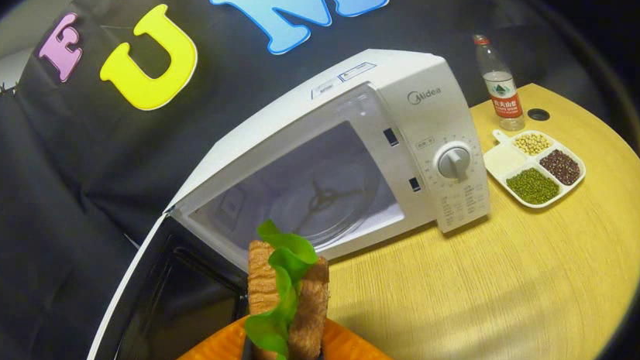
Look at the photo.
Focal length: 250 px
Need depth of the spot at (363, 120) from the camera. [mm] From the viewpoint of this photo, the spot at (363, 120) is 233 mm away.
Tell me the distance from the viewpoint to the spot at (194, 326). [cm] From the viewpoint of this photo, the spot at (194, 326) is 21.3 cm away.
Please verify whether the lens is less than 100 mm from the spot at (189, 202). No.
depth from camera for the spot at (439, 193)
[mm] The estimated depth of the spot at (439, 193) from the camera is 281 mm.
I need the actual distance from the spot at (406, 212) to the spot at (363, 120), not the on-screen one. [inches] The distance of the spot at (406, 212) from the spot at (363, 120) is about 5.9 in.
